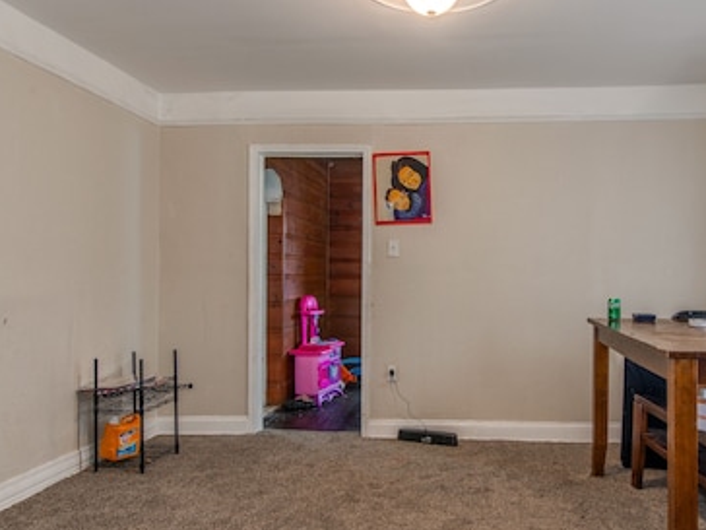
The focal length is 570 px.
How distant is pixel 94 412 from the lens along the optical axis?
11.0ft

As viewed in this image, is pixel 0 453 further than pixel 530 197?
No

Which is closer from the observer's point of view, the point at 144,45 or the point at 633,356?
the point at 633,356

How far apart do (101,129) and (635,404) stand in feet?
10.9

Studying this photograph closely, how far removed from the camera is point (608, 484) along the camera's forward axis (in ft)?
9.04

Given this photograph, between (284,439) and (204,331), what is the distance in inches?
36.2

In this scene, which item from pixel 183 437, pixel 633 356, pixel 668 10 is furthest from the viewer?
pixel 183 437

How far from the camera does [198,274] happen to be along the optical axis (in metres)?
4.02

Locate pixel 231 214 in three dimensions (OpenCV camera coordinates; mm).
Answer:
(-800, -337, 3990)

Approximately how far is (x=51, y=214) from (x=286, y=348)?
2.23m

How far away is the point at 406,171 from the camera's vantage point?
379 cm

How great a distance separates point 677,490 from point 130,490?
2496mm

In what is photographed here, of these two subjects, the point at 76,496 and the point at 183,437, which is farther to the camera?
the point at 183,437

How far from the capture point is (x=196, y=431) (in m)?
3.96

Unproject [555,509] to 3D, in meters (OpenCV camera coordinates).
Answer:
(0.93, 1.11, 2.48)

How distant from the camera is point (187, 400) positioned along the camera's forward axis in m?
4.01

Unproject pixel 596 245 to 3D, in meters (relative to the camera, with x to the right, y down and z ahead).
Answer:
(1.61, -0.12, 3.59)

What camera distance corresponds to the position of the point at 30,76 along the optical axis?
118 inches

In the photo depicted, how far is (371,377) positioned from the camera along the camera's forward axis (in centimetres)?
381

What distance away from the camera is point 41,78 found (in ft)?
10.0

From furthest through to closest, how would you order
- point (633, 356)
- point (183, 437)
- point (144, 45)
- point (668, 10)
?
point (183, 437), point (144, 45), point (668, 10), point (633, 356)

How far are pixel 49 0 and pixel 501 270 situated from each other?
2810mm

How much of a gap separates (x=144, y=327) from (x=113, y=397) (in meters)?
0.66
